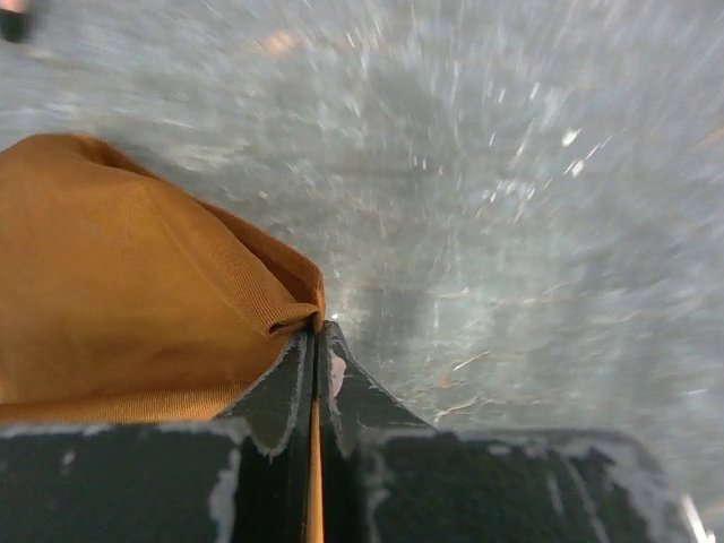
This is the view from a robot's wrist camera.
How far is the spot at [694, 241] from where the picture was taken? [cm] Around 42.1 centimeters.
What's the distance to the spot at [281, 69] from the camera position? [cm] Roughly 33.2 centimeters from the viewpoint.
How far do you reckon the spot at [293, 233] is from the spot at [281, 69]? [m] I get 0.113 meters.
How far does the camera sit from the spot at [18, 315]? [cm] The camera is 27.3 centimeters from the spot at [18, 315].
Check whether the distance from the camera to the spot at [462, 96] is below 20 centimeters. no
